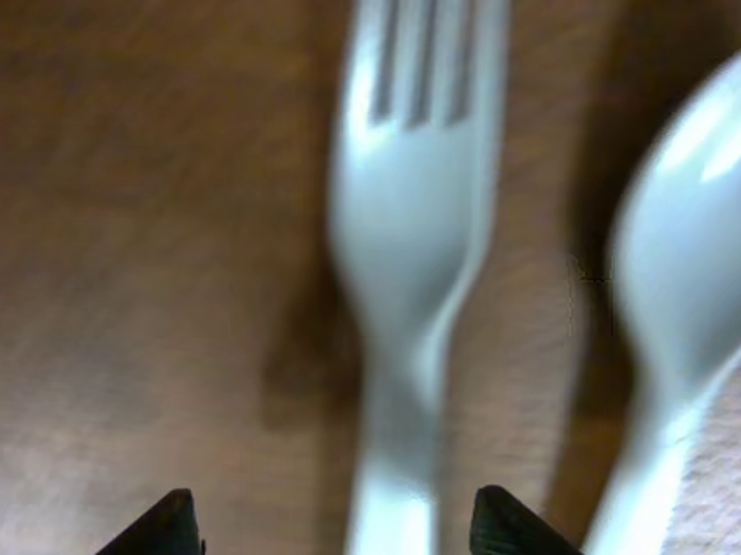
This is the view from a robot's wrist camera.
distance from fingertips to the white fork: 0.067 m
the white spoon at 731,202 left or right of hand: right
remaining stroke from the gripper tips to the white spoon at 731,202: 0.022 m
